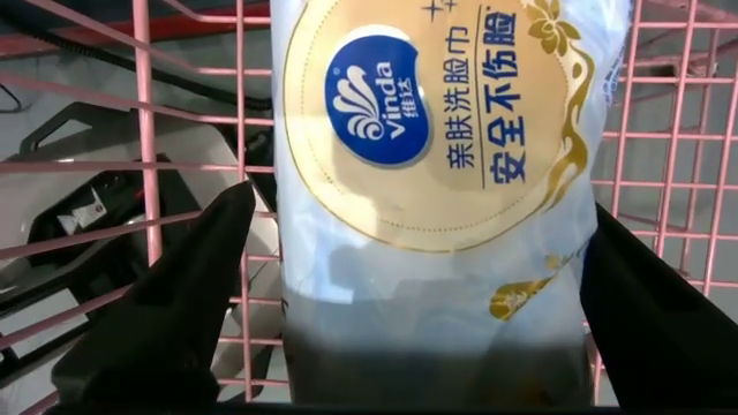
Query: Find out if the spot at (165, 90) is farther than 1 meter from the camera
Result: No
Query: How far do you reckon the spot at (21, 40) is from the spot at (85, 196)? Report lengths in metres.
Result: 0.447 meters
Query: How far back from the lens is the spot at (20, 29)? Report lengths in metres.
Result: 0.766 meters
Query: From the viewpoint of this shot, is the spot at (39, 148) under 0.4 meters away?
Result: No
Query: Determine the distance from the spot at (39, 148) to the spot at (165, 90). Report lengths in metres.
Result: 0.254 meters
Query: Checking: how far is the spot at (85, 196) from my camera right now? Report lengths in metres.
Result: 0.686 meters
